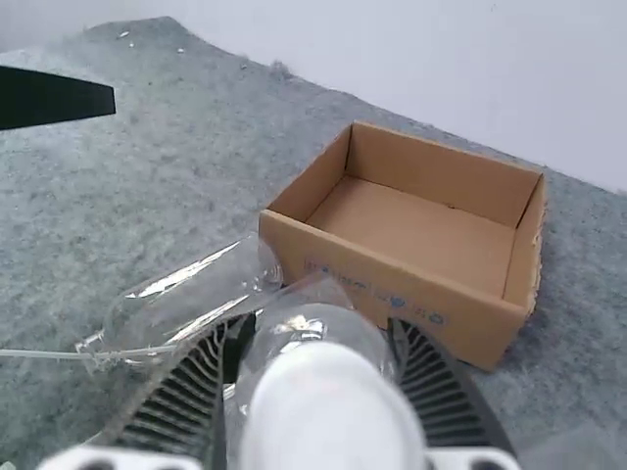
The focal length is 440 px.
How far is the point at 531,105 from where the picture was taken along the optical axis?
42.6cm

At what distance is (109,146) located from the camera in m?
0.40

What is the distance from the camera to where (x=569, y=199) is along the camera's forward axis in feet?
1.32

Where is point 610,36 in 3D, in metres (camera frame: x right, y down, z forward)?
(0.239, -0.165, 0.366)

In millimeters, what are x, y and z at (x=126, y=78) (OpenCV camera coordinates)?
(-229, -183, 518)

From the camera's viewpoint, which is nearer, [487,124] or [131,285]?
[131,285]

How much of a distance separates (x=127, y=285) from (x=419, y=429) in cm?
23.9

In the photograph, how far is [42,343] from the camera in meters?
0.24

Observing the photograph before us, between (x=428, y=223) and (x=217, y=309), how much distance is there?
0.589 feet

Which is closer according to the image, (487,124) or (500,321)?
(500,321)

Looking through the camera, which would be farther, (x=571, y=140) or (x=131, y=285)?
(x=571, y=140)

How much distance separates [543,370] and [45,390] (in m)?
0.27

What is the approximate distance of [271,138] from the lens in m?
0.44

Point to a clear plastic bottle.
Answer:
(309, 333)

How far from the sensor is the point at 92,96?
0.576ft

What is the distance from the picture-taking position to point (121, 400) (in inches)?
8.81

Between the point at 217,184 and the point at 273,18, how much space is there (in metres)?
0.28

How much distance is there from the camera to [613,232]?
370mm
